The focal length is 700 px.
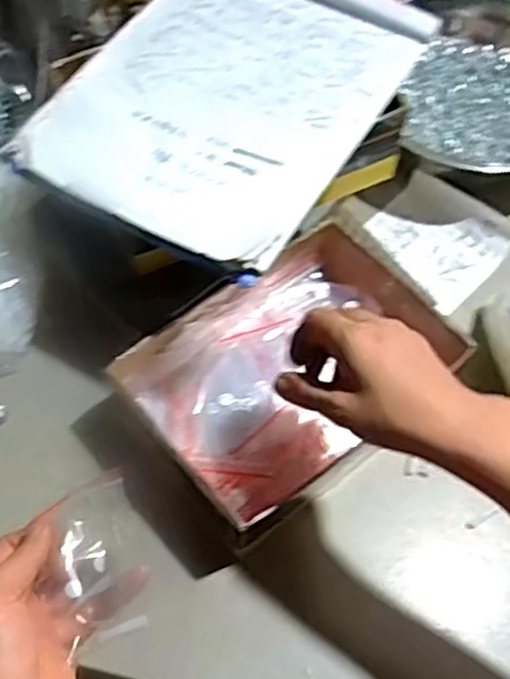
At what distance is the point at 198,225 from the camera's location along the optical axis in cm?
51.9

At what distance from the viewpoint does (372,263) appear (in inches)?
24.74

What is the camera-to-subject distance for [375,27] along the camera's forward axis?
2.082 ft

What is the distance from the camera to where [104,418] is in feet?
1.77

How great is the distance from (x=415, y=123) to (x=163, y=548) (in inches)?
19.95

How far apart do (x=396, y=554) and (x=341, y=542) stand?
4.7cm

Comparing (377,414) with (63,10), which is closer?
(377,414)

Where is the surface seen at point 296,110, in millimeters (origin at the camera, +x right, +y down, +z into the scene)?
(30, -169, 579)

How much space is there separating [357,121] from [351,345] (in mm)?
215

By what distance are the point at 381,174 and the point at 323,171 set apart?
0.12 m

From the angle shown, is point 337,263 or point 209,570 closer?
point 209,570

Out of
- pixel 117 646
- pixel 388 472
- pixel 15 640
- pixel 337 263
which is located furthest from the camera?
pixel 337 263

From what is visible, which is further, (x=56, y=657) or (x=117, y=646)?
(x=117, y=646)

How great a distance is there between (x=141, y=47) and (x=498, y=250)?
0.38 m

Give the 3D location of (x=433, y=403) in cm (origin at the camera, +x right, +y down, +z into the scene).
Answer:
(10.2, 3.9, 40.8)

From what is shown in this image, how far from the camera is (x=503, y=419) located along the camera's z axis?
1.320ft

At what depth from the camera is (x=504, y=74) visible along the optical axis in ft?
2.74

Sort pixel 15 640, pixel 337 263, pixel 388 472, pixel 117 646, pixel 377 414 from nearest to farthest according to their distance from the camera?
pixel 15 640 < pixel 377 414 < pixel 117 646 < pixel 388 472 < pixel 337 263

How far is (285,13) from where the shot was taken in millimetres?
641

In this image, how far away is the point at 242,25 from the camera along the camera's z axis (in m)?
0.63

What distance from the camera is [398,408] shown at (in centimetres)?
41.0

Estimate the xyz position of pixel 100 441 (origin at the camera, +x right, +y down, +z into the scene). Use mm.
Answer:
(-125, 84, 554)

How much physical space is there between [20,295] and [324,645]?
0.39 meters
